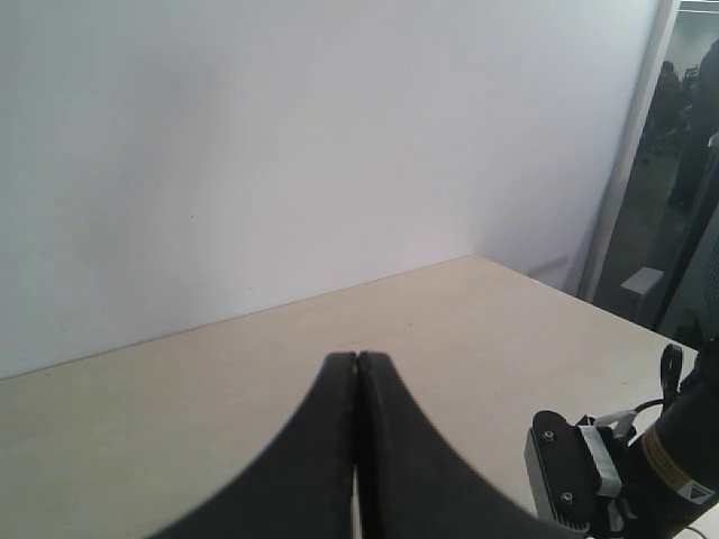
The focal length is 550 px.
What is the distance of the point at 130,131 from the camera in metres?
0.620

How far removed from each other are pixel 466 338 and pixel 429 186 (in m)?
0.296

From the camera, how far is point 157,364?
2.238ft

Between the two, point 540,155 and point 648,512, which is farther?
point 540,155

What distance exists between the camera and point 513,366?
0.765m

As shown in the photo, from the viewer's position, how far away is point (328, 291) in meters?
0.914

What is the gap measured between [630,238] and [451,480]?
174.9cm

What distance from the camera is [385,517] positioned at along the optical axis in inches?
2.48

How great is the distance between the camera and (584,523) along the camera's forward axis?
0.355 meters

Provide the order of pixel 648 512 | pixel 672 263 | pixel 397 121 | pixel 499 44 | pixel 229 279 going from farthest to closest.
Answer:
pixel 672 263
pixel 499 44
pixel 397 121
pixel 229 279
pixel 648 512

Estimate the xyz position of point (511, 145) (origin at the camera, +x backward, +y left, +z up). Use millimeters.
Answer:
(-1107, -309, 198)

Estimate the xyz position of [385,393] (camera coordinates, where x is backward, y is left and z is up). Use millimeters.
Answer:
(-96, -5, -26)

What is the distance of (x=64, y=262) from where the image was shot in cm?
62.4

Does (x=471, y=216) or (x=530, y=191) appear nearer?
(x=471, y=216)

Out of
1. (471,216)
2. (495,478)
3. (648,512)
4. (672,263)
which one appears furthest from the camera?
(672,263)

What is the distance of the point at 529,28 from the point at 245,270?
0.676 metres

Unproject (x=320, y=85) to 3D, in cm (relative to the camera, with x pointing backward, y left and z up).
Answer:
(-76.0, 5.0, 21.8)

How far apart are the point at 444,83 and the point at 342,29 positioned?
236mm

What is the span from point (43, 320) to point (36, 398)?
0.280 ft

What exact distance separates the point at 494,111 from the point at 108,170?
27.34 inches

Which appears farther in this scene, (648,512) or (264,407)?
(264,407)

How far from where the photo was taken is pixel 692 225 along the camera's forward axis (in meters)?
1.344

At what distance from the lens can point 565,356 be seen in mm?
806
